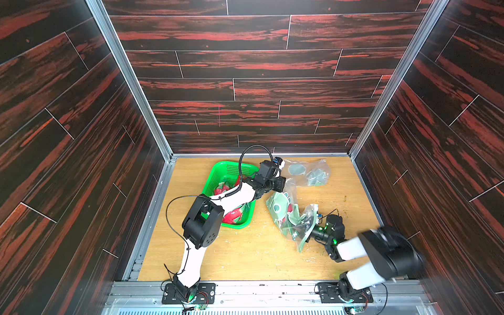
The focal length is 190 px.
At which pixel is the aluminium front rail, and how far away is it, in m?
(258, 297), 0.749 m
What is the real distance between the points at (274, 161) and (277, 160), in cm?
1.0
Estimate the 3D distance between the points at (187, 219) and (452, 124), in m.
0.90
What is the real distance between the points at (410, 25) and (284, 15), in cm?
48.8
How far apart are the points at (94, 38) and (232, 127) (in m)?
0.64
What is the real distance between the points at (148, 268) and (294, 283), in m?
0.62
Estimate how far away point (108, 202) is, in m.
0.75
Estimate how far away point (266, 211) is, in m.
0.99
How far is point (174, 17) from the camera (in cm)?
70.1
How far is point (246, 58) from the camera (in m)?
0.80
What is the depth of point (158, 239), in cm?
88.9
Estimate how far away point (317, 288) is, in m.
0.77
